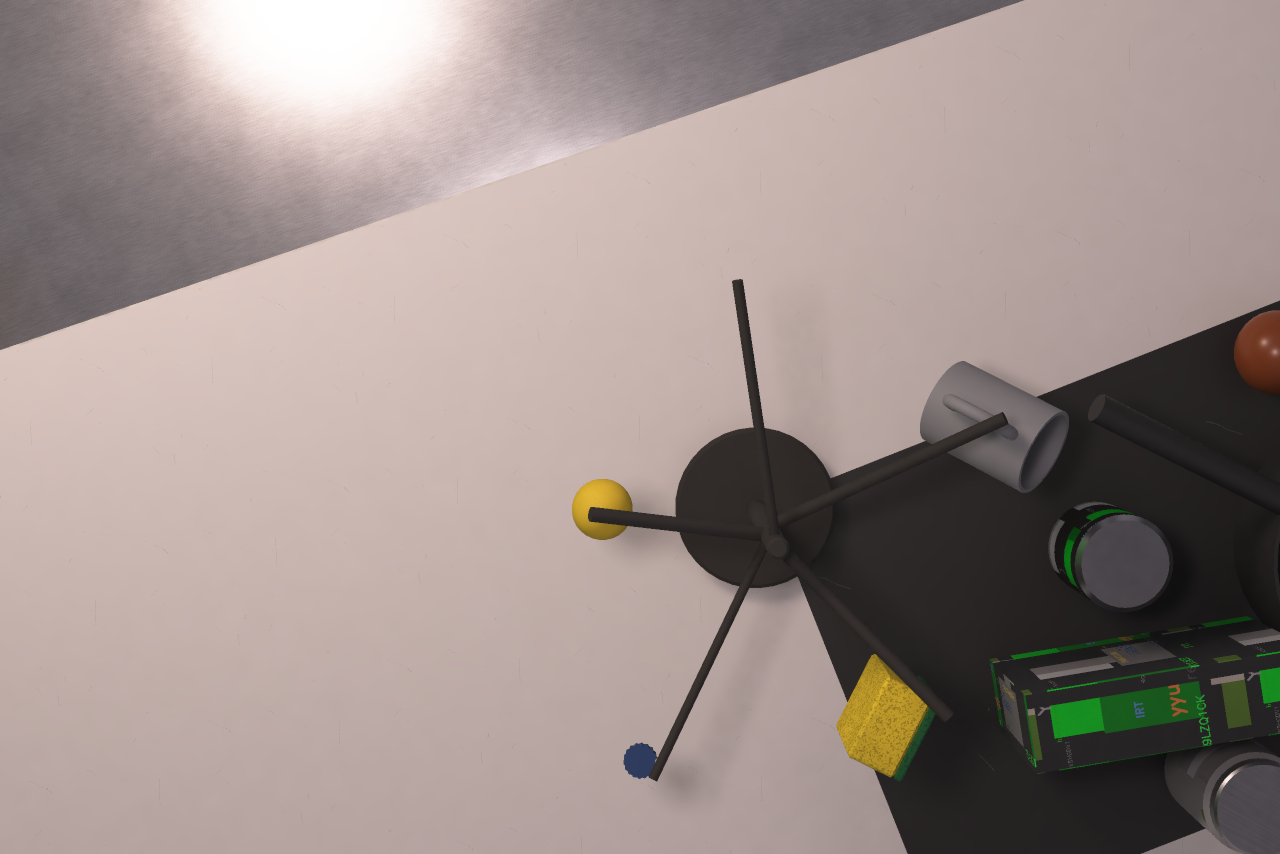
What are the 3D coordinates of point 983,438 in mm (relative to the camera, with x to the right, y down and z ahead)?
(249, 8, 1484)

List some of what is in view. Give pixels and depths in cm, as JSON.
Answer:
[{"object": "can", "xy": [1111, 556], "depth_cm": 153.5}, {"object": "ball", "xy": [600, 499], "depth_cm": 141.2}]

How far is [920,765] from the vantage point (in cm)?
165.6

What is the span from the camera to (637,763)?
143.8cm

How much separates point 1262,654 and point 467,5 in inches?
55.23

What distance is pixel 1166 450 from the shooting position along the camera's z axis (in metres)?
1.508

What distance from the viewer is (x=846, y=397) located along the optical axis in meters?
1.639

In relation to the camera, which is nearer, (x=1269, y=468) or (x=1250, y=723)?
(x=1250, y=723)

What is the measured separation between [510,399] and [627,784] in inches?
12.83

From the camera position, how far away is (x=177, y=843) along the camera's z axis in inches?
65.39

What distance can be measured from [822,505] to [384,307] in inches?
15.86

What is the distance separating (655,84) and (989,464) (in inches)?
45.55

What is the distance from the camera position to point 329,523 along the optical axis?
1.645 m

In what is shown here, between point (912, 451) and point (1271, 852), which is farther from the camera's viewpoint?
point (912, 451)

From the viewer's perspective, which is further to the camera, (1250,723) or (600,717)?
(600,717)

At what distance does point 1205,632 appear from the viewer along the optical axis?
1.611 metres

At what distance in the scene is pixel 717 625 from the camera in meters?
1.650

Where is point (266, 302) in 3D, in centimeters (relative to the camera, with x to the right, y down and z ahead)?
(-29.8, -9.9, 163.5)
